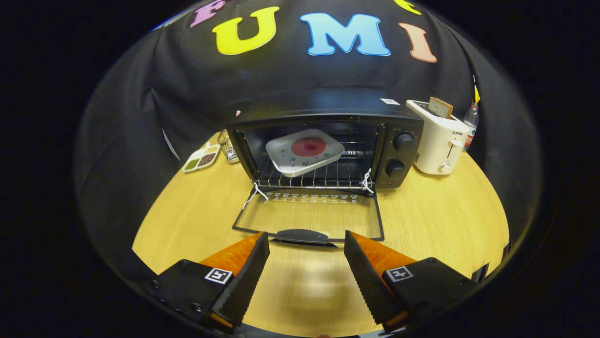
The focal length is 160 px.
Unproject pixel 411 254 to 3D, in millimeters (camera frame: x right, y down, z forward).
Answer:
(175, 157, 163)

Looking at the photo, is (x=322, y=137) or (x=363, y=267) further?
(x=322, y=137)

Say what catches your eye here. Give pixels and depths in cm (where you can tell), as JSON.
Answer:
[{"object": "tilted pale plate", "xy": [304, 151], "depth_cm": 34.6}, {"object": "wire basket", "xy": [228, 148]}, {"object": "rack", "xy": [324, 177], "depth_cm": 30.9}, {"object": "worktop", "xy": [188, 212], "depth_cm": 30.0}, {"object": "small divided dish", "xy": [201, 158], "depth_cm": 46.5}, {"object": "bread slice", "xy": [440, 107]}]

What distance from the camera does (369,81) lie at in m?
0.49

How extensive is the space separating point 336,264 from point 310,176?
19.5 centimetres

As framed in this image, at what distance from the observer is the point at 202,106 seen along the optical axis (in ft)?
1.88

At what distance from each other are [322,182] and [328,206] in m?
0.05

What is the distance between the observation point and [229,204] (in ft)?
1.04

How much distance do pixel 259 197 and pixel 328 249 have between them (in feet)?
0.63

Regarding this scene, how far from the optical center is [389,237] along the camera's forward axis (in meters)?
0.21

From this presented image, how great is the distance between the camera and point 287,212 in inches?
11.27

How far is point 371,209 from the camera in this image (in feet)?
0.88

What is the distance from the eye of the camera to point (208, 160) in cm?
44.4

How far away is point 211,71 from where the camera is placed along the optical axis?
464 millimetres

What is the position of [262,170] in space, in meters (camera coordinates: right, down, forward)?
(-0.080, 0.004, 0.329)

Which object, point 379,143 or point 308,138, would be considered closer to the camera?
point 379,143

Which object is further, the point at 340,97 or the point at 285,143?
the point at 285,143

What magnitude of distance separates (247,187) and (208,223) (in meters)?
0.14
